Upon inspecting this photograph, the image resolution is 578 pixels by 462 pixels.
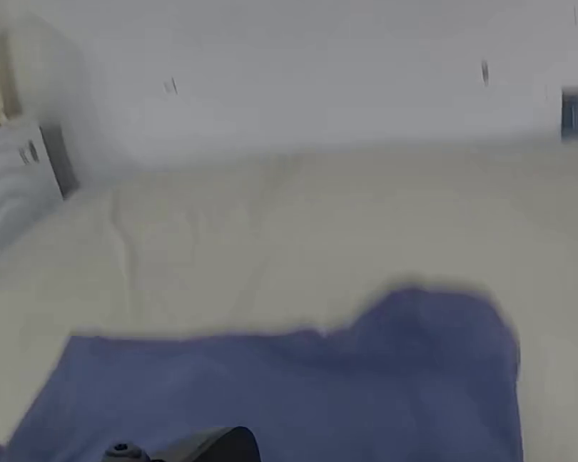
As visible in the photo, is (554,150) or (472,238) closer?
(472,238)

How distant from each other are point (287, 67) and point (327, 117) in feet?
0.630

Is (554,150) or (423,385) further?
(554,150)

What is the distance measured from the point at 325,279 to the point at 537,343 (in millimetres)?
300

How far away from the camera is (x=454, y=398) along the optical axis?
1.063 feet

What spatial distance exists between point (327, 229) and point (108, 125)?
1.156 m

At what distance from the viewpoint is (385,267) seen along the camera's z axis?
552 mm

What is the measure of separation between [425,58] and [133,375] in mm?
991

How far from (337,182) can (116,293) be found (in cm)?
49.4

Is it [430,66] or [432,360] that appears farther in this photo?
[430,66]

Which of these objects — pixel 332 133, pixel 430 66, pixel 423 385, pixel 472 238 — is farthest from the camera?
pixel 332 133

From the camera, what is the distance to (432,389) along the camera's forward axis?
0.342 metres

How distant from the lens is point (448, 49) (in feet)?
3.153

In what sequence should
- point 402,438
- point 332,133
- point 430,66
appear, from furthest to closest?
point 332,133, point 430,66, point 402,438

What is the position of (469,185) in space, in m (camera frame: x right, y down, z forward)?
(0.340, -0.090, 0.715)

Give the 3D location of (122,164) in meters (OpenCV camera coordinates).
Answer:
(-0.655, -0.248, 1.514)

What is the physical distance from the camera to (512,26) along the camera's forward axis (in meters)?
0.869

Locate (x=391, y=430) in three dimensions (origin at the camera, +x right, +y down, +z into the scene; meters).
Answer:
(0.082, 0.180, 0.328)

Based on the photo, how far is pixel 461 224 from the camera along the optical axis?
0.597 metres

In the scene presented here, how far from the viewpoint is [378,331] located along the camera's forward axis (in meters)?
0.427

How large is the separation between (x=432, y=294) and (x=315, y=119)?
857mm

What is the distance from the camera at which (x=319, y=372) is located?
41.6 centimetres

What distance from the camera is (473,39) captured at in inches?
36.41
